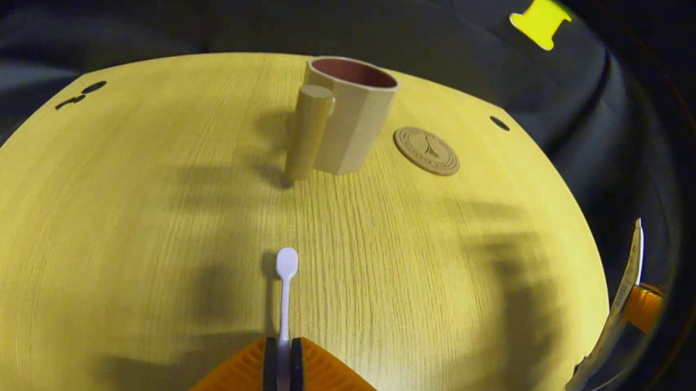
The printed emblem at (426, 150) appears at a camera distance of 31.0 cm.
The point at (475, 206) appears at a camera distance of 27.4 cm.
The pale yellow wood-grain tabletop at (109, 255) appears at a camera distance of 12.3 cm.
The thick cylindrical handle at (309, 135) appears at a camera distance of 16.6 cm.
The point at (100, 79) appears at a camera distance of 27.8 cm.
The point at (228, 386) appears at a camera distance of 6.6 cm.
